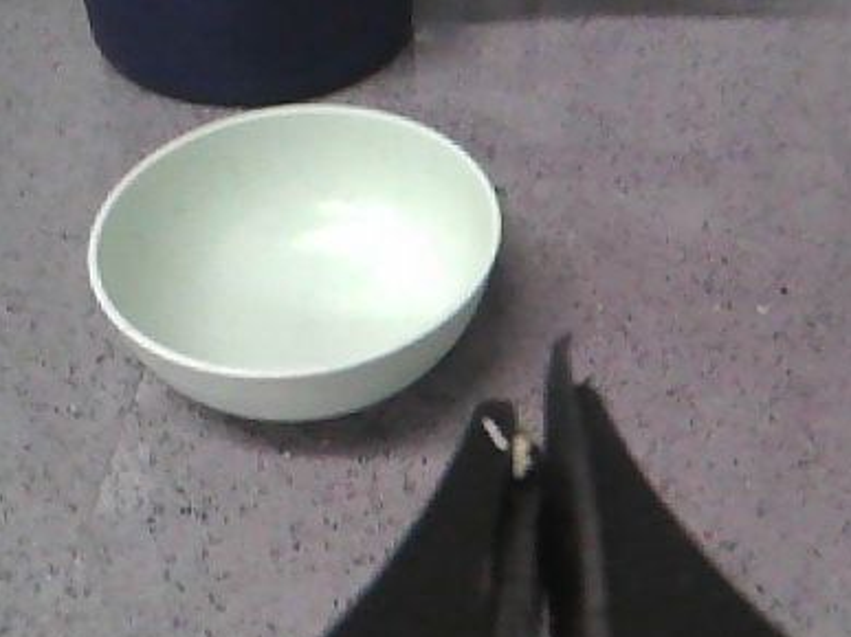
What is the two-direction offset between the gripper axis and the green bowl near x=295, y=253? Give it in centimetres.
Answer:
9.2 cm left and 10.3 cm down
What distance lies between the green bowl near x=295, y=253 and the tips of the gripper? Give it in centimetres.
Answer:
31.9 cm
